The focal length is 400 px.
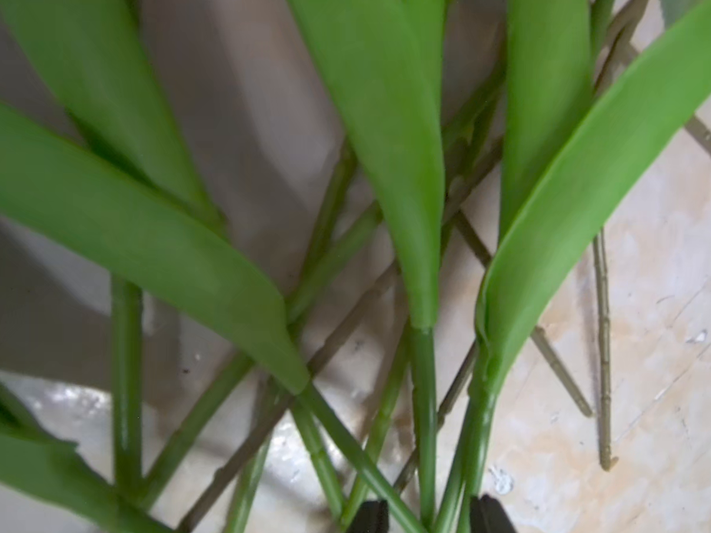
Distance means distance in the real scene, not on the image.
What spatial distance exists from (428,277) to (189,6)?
0.082 meters

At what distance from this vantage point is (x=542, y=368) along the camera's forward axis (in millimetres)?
145

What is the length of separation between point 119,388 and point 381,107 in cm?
8.2

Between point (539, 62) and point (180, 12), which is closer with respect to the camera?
point (539, 62)

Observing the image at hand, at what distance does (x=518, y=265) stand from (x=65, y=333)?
11.1 cm

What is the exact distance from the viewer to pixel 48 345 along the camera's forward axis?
0.362ft

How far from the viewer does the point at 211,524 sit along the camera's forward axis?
12.4 cm

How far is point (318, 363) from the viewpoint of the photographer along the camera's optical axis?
0.124 metres

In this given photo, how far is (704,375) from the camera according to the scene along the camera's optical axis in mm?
168

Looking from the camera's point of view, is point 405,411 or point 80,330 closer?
point 80,330

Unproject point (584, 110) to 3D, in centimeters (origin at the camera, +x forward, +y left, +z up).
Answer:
(8.1, -5.0, 3.2)

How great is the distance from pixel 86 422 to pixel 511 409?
5.27 inches

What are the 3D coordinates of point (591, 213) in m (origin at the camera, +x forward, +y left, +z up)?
(0.080, -0.052, 0.011)

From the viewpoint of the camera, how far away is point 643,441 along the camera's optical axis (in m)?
0.164

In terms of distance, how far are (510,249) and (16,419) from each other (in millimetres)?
104

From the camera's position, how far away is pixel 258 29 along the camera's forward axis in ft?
0.358

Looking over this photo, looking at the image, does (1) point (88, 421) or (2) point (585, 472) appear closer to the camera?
(1) point (88, 421)

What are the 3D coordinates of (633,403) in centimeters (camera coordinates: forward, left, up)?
(15.9, -12.8, -5.9)

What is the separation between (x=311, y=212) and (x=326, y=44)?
0.156 ft

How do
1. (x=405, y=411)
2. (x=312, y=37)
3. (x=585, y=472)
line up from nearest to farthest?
(x=312, y=37)
(x=405, y=411)
(x=585, y=472)

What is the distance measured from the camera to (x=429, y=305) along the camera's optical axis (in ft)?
0.326

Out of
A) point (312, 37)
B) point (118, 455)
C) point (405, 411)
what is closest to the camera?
point (312, 37)

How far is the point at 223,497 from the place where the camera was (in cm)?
12.4
